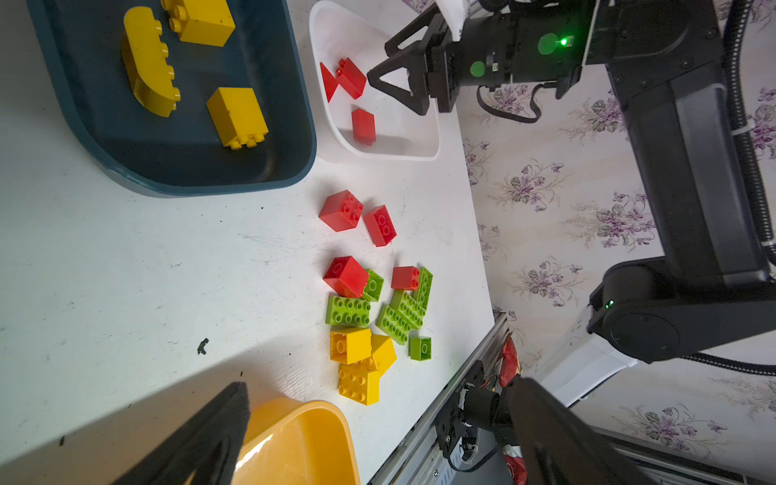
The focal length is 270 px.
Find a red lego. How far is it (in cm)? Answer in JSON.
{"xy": [346, 277], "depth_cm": 31.8}
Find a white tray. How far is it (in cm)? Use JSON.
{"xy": [343, 36], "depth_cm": 34.9}
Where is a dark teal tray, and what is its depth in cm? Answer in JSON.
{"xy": [168, 154], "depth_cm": 22.6}
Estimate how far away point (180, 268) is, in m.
0.226
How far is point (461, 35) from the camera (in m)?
0.268
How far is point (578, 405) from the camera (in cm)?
70.6
